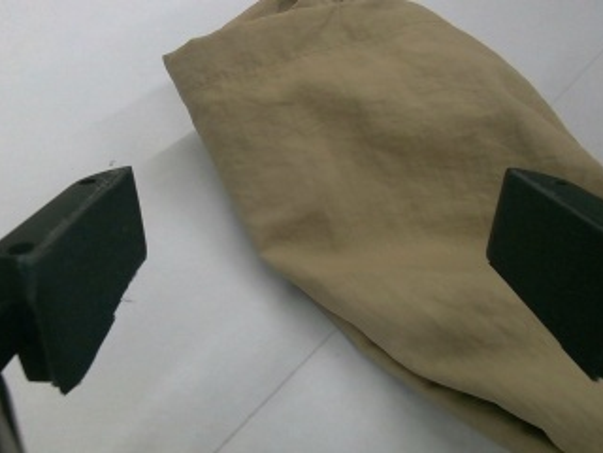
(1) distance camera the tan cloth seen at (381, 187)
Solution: 7.0 in
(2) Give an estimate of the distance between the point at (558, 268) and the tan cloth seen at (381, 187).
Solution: 4.0 in
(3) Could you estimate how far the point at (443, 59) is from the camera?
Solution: 7.0 in
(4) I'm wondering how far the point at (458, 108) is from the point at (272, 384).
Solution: 5.5 in
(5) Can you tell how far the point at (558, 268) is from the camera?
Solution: 3.1 in
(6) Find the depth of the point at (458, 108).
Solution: 6.8 in
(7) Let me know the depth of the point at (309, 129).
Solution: 6.8 in
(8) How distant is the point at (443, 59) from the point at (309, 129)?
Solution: 2.6 in
